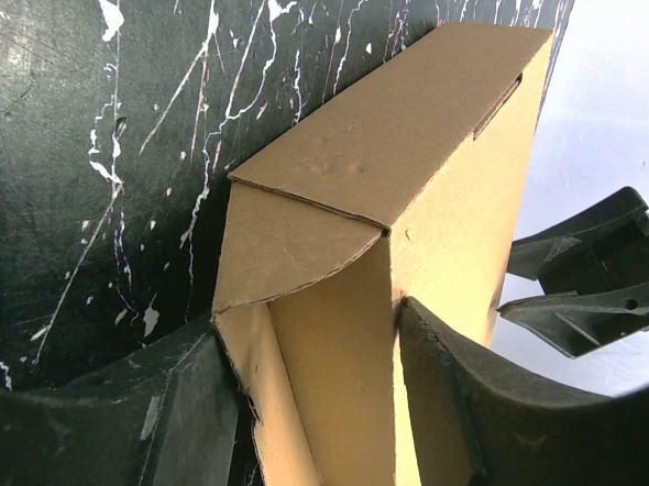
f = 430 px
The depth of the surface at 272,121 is 15.3 centimeters.
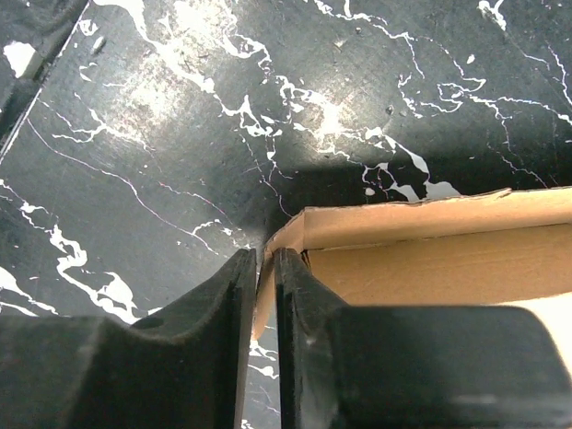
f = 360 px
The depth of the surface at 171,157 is 16.8 centimeters.
